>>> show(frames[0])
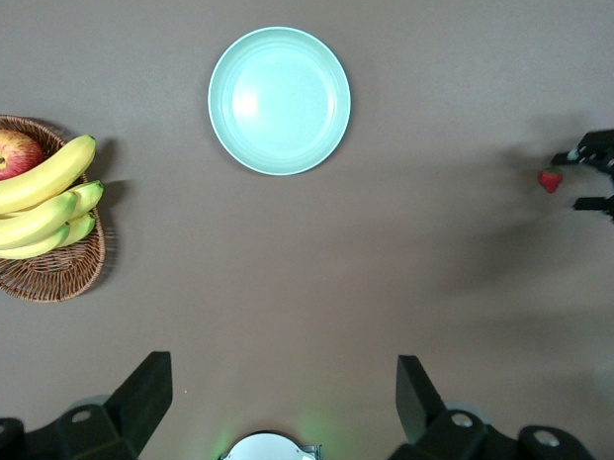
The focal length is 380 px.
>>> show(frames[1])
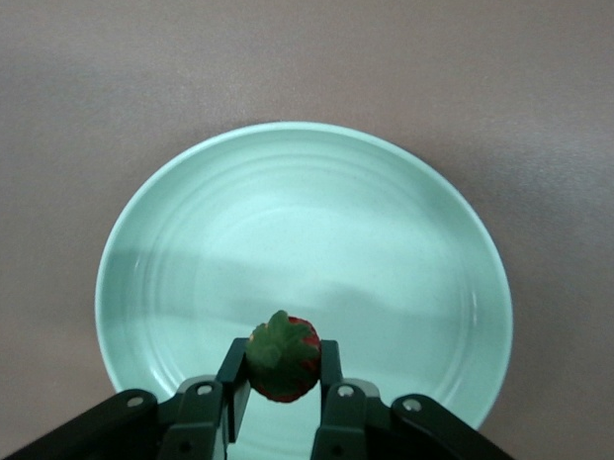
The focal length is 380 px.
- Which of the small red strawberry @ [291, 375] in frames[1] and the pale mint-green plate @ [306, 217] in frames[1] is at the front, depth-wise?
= small red strawberry
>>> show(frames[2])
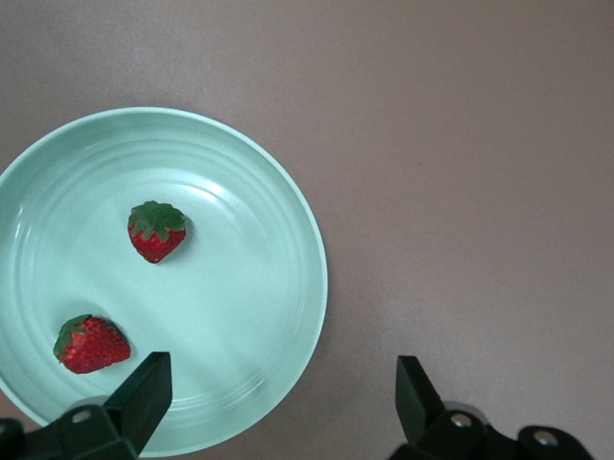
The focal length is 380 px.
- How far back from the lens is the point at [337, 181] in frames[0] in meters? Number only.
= 0.591
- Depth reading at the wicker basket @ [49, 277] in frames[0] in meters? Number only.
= 0.601
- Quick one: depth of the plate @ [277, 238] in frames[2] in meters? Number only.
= 0.237
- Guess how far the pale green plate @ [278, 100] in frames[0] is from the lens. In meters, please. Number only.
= 0.553
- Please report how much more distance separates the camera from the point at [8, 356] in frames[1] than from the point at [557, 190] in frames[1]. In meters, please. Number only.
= 0.046
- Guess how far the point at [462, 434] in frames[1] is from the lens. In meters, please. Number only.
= 0.097
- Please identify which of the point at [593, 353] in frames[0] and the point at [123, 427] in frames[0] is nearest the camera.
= point at [123, 427] in frames[0]
